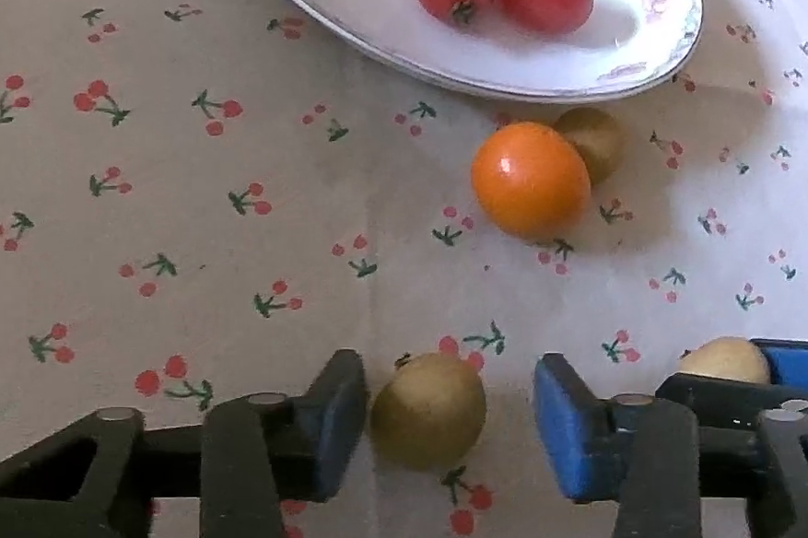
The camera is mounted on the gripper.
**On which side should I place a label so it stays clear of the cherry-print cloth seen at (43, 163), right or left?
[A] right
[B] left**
[A] right

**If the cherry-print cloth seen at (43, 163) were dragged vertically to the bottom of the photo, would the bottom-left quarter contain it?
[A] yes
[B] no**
[A] yes

